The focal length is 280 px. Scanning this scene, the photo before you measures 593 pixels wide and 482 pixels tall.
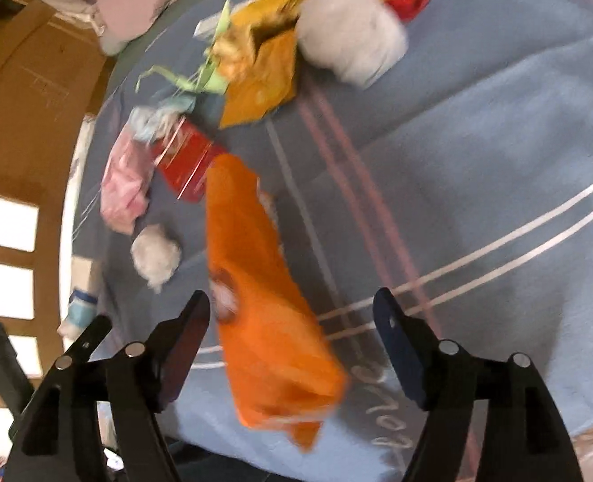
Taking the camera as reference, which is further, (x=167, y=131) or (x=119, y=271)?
(x=119, y=271)

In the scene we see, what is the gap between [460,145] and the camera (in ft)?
0.43

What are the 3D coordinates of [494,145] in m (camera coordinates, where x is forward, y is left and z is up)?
(0.121, -0.114, 0.053)

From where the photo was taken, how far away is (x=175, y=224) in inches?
9.84

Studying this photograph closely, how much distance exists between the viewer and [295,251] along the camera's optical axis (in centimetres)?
18.0

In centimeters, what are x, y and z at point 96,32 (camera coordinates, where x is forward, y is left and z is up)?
(55.5, 71.0, 71.7)

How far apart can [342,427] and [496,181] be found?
176 millimetres

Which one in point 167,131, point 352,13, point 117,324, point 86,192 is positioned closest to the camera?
point 352,13

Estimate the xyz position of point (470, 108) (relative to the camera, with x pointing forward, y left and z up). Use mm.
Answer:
(129, -106, 78)

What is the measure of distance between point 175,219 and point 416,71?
244mm

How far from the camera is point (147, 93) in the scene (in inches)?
13.86

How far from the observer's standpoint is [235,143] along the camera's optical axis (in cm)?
22.3

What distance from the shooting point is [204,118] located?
252 mm

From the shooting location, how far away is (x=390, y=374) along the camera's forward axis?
14.0 cm

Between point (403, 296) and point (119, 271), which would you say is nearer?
point (403, 296)

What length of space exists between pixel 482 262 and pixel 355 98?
0.13 meters

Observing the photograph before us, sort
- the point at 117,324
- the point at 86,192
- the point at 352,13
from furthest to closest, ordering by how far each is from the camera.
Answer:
the point at 86,192 → the point at 117,324 → the point at 352,13

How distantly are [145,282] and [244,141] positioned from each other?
0.19 meters

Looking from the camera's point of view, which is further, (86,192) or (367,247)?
(86,192)

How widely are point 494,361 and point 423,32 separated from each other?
0.694 feet

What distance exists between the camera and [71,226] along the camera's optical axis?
467 mm

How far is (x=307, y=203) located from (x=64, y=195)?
2.026 feet

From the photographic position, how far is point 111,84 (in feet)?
1.76
